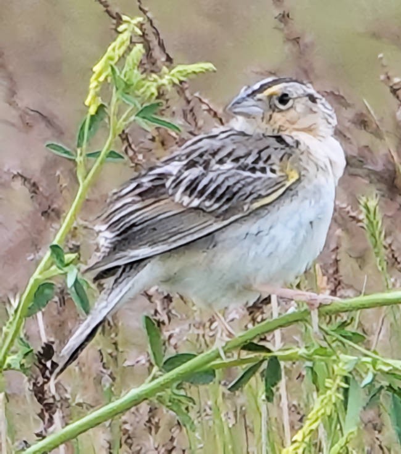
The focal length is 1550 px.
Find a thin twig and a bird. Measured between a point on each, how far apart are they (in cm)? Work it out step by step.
Thin twig: at (282, 381), depth ~ 44.3 cm
Bird: at (223, 207), depth ~ 41.9 cm
Offset in the image plane ~ 5.2 cm
Depth offset = 44.3 - 41.9 = 2.4 cm
Total distance = sqrt(offset in the image plane**2 + depth offset**2) = sqrt(5.2**2 + 2.4**2) = 5.7 cm
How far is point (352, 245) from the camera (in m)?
0.520
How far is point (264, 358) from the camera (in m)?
0.347
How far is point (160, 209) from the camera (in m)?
0.416
